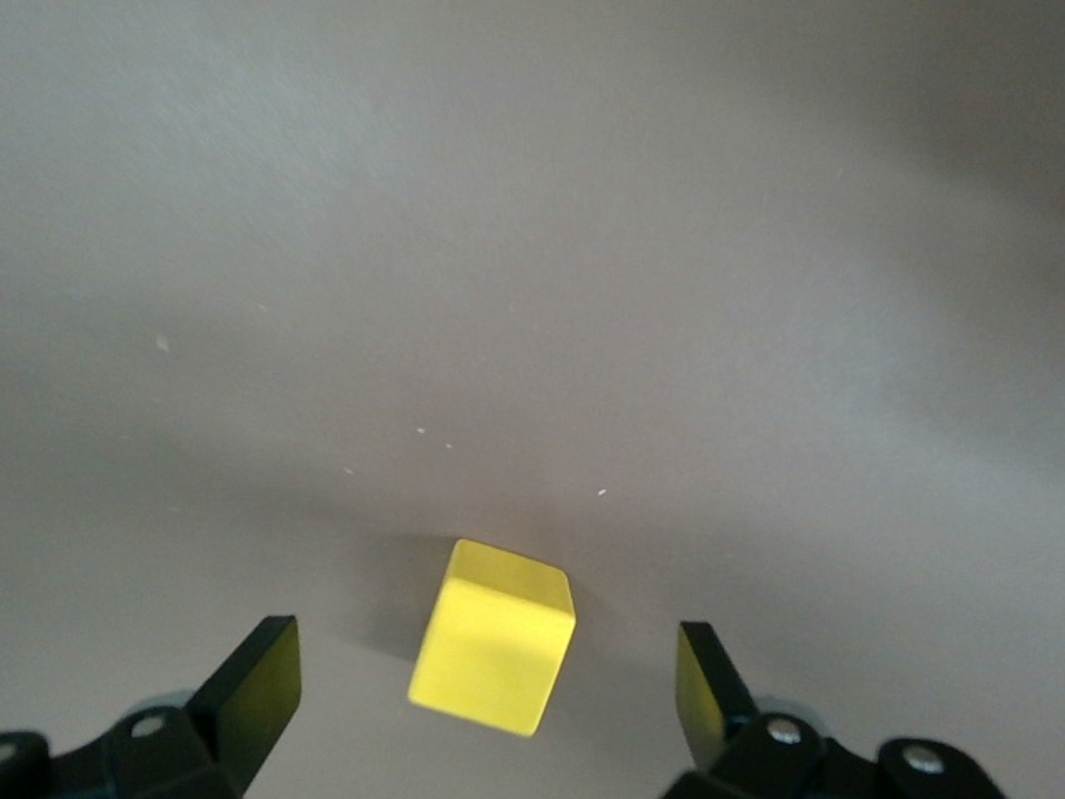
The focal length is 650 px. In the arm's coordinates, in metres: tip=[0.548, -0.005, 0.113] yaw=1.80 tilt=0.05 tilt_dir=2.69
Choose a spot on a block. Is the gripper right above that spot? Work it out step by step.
Block: at (495, 636)
Where the gripper would land: (500, 521)
Error right in the image ≈ -0.001 m
Error up in the image ≈ -0.027 m
Image right, in the arm's axes = (cos(yaw), sin(yaw)) = (cos(1.80), sin(1.80)) = (-0.227, 0.974)
Image up, in the arm's axes = (-sin(yaw), cos(yaw)) = (-0.974, -0.227)
Move = error right × image right + error up × image up = -0.001 × (-0.227, 0.974) + (-0.027) × (-0.974, -0.227) = (0.027, 0.005) m
New position = tip + move = (0.548, -0.005) + (0.027, 0.005) = (0.575, 0.000) m
Distance to move = √(0.027² + 0.005²) = 0.027 m
Lined up (within 0.02 m)? 0.027 ≥ 0.02, so no
